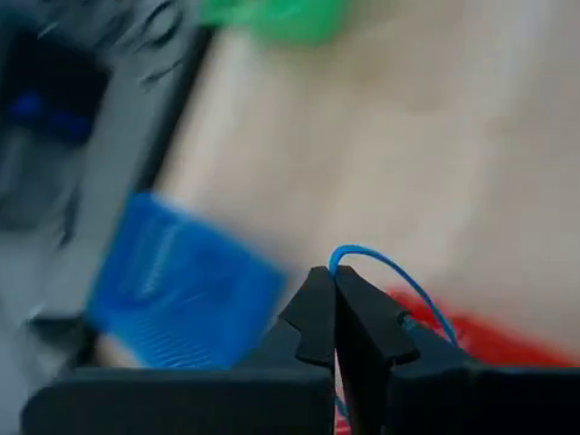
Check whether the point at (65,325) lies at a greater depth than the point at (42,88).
No
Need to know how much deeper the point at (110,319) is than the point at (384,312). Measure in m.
About 0.247 m further away.
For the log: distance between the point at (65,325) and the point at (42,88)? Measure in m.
That's roughly 2.495 m.
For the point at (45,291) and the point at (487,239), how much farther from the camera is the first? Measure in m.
1.991 m, approximately.
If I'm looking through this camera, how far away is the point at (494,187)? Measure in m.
0.237 m or so.
